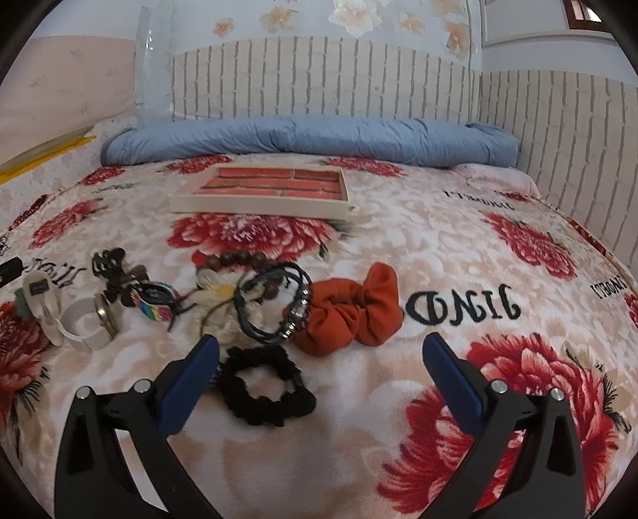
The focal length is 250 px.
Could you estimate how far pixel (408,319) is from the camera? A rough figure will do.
22 centimeters
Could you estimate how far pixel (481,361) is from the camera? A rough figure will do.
17 centimeters
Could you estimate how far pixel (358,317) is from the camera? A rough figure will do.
19 centimeters
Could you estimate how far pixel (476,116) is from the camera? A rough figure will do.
108 centimeters
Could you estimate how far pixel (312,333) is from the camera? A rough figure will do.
18 centimeters
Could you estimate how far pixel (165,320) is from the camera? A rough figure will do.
20 centimeters
